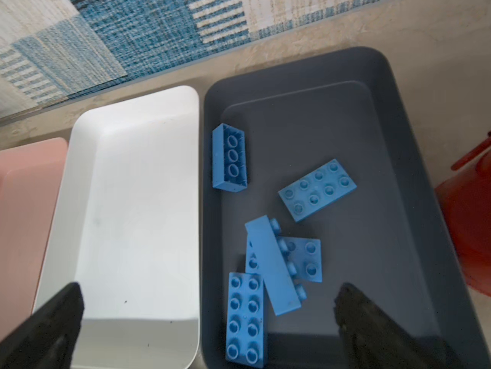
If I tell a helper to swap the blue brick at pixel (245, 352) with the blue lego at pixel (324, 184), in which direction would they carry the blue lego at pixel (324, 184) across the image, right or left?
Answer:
left
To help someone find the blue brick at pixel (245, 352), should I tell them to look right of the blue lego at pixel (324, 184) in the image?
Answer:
no
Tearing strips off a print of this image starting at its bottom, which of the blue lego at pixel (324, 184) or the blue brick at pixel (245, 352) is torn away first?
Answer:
the blue brick
